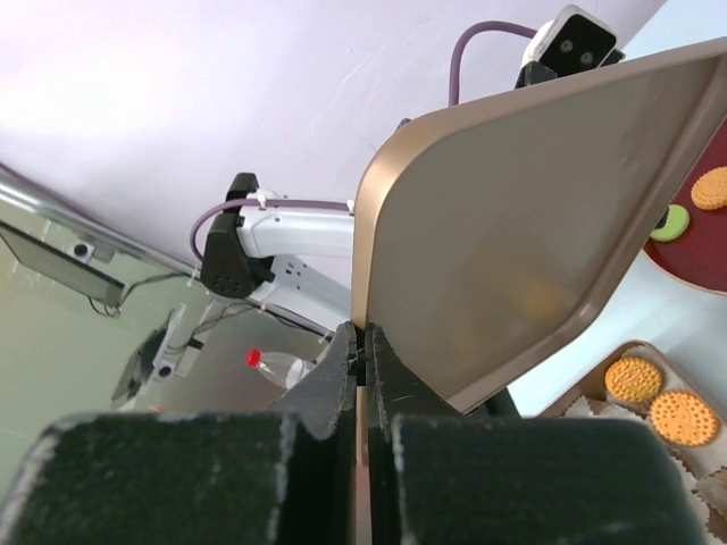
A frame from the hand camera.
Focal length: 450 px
Looking through the camera, the surface at (441,325) is about nineteen centimetres away.
The surface at (574,114) is at a depth of fifteen centimetres.
The surface at (592,135) sits sixteen centimetres from the camera.
From the lens, the surface at (492,187) is about fifteen centimetres away.
The distance from the camera to the surface at (31,396) exceeds that to the surface at (48,231) by forty-three centimetres.
Looking through the camera, the surface at (308,329) is about one hundred two centimetres away.
